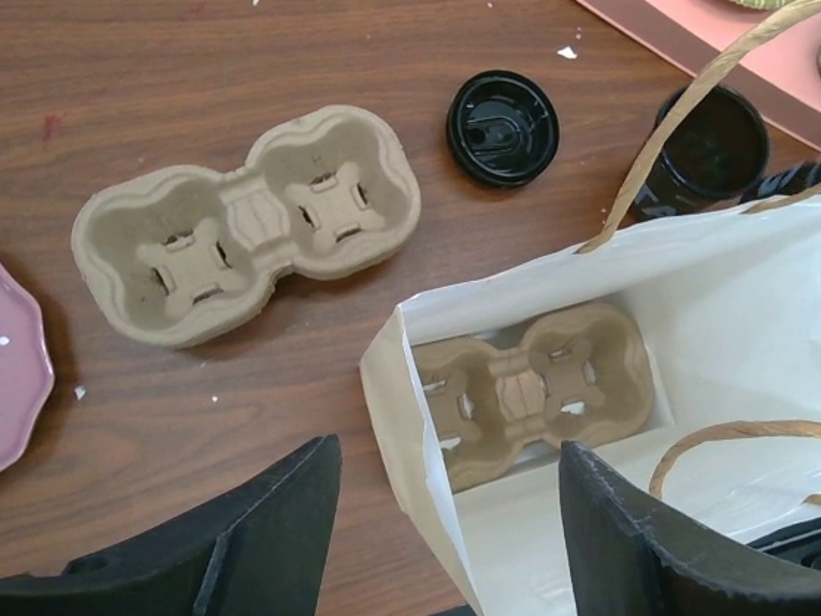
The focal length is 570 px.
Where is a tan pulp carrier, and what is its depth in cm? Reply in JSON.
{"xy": [529, 385], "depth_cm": 46.8}
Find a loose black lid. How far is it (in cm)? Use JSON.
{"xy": [503, 128], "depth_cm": 45.9}
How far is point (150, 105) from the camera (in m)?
0.419
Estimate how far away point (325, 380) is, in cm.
43.2
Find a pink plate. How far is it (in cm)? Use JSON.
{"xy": [12, 369], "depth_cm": 37.1}
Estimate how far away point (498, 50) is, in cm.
48.7
